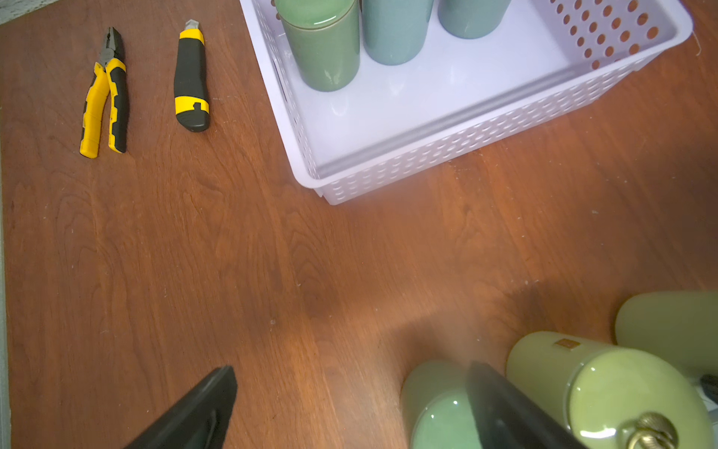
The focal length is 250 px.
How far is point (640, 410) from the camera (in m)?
0.147
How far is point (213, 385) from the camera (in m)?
0.078
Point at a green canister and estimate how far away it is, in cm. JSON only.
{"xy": [320, 24], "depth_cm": 23.2}
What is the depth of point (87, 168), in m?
0.325
